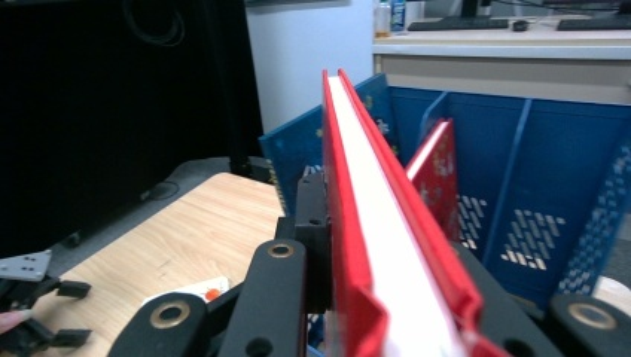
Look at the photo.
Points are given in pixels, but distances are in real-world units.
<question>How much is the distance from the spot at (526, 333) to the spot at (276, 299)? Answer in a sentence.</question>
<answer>The estimated distance from the spot at (276, 299) to the spot at (526, 333) is 1.7 inches.</answer>
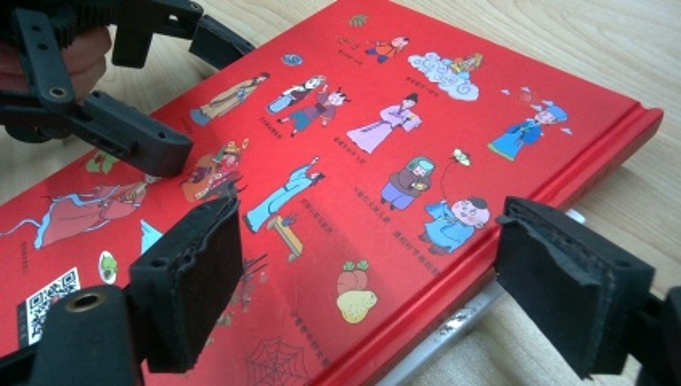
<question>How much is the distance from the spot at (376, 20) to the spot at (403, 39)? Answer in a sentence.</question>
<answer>The estimated distance from the spot at (403, 39) to the spot at (376, 20) is 1.0 inches.</answer>
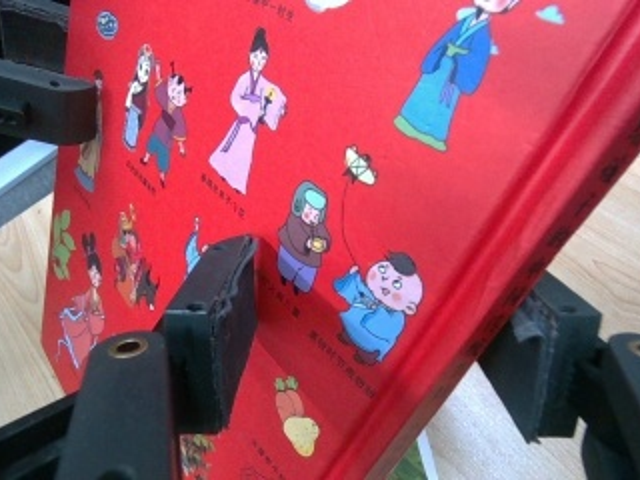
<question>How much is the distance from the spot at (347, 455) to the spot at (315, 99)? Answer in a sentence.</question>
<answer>The estimated distance from the spot at (315, 99) to the spot at (347, 455) is 2.7 inches.</answer>
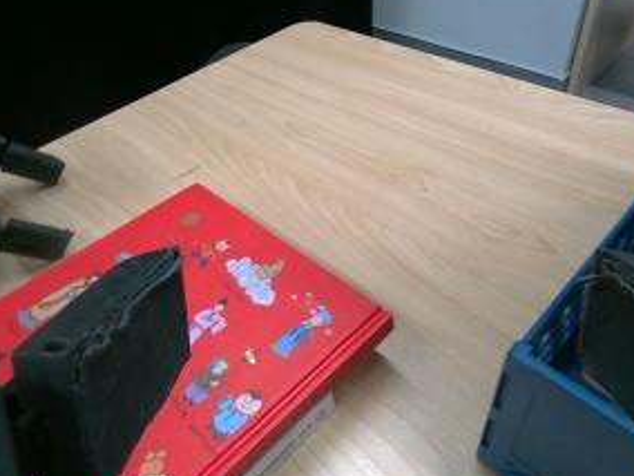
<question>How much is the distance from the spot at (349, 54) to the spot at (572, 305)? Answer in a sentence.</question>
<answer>The estimated distance from the spot at (572, 305) to the spot at (349, 54) is 16.1 inches.</answer>
